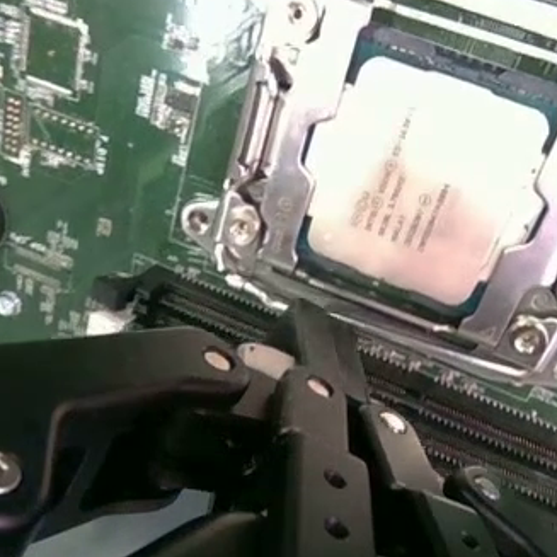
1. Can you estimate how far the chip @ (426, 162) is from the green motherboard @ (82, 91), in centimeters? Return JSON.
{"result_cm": 8.6}
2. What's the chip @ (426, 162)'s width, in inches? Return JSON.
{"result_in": 1.9}
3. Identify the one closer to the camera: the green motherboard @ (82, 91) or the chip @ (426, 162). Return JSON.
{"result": "chip"}
